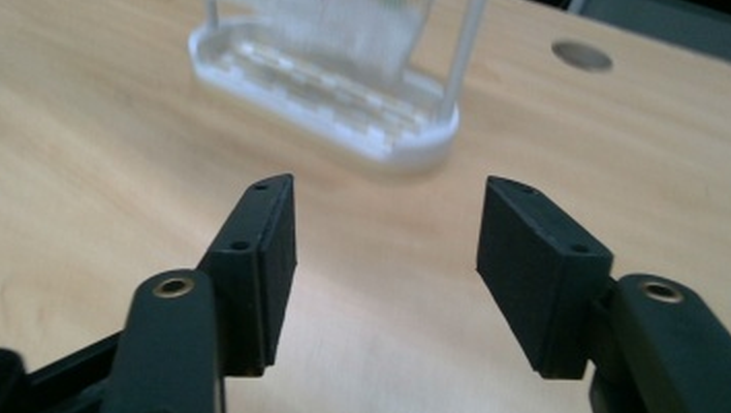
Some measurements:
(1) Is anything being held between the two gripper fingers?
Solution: No, the space between the fingers is empty.
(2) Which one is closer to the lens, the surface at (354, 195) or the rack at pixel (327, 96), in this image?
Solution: The nearer one is the surface at (354, 195).
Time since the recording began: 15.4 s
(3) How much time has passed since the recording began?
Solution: 15.4 seconds
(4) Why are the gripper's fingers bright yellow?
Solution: They aren't yellow; the gripper's fingers are black.
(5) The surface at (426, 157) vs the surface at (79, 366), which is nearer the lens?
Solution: The surface at (79, 366) is closer to the camera.
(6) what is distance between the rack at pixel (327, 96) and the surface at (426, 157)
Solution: My estimate is 73 mm.
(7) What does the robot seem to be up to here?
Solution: It seems to be moving its open gripper near a rack-like holder on a table, perhaps to handle something there.
